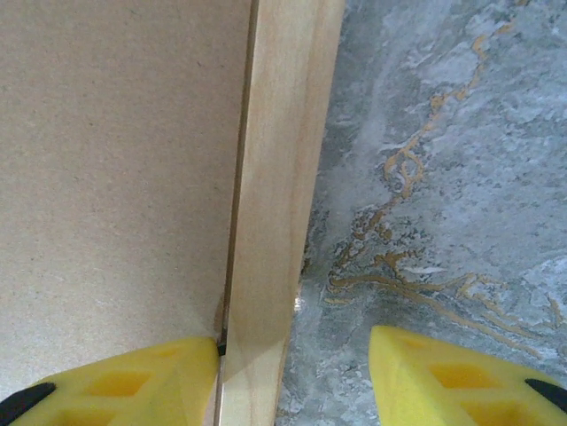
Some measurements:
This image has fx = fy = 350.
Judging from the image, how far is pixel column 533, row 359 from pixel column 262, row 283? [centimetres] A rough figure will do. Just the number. 9
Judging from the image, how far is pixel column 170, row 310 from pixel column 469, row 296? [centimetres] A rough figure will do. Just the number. 8
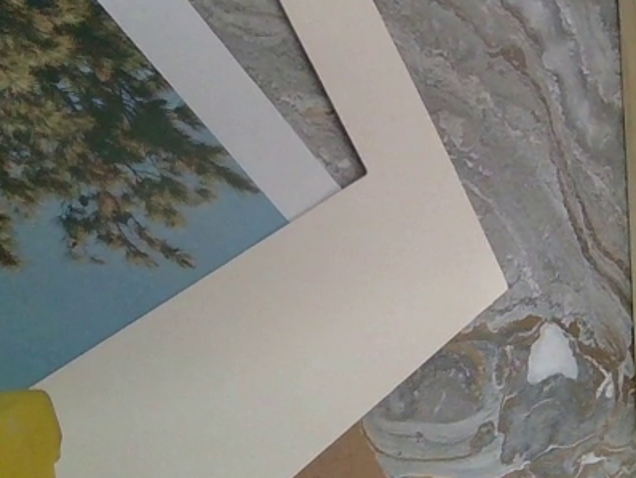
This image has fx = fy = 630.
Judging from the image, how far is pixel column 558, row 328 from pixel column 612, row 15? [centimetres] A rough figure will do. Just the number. 11
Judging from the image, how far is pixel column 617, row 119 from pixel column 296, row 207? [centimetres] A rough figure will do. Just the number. 12
